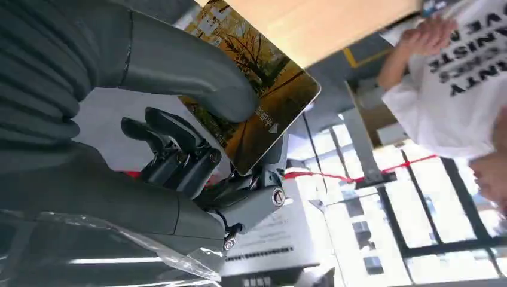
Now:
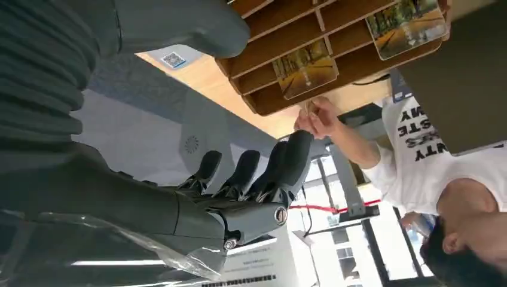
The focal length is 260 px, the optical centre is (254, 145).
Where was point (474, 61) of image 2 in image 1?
out of view
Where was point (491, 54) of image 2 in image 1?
out of view
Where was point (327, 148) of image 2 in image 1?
[339, 116]
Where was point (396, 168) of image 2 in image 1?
[425, 100]
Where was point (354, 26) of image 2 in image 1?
out of view
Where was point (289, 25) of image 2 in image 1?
out of view
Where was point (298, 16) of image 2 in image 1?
out of view
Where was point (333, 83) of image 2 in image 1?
out of view
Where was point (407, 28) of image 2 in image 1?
out of view
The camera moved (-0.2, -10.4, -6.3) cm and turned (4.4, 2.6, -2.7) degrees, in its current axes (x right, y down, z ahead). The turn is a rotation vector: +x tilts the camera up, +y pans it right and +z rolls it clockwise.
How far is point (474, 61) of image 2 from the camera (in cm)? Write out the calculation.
In image 1: out of view, so can't triangulate
Estimated depth ≈ 33.9 cm
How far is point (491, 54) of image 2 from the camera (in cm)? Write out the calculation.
In image 1: out of view, so can't triangulate
Estimated depth ≈ 33.4 cm
